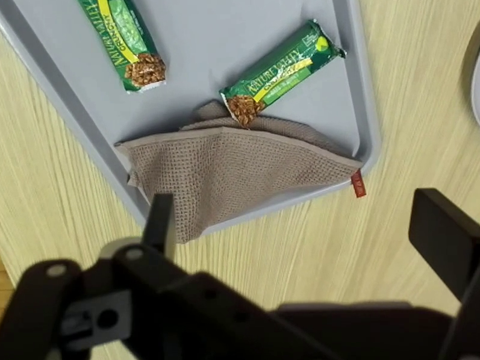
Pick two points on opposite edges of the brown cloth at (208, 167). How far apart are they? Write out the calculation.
Real span ≈ 20.1 cm
Edges: (144, 193), (312, 128)
Span in the image = sqrt((312 - 144)^2 + (193 - 128)^2) = 180 px
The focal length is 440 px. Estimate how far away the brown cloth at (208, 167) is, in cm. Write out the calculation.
Depth = focal length * real span / span in the image = 440 * 20.1 / 180 = 49.1 cm
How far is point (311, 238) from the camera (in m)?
0.622
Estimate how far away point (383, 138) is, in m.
0.525
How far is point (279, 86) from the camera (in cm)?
43.3
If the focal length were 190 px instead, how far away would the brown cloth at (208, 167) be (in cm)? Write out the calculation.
Depth = focal length * real span / span in the image = 190 * 20.1 / 180 = 21.2 cm
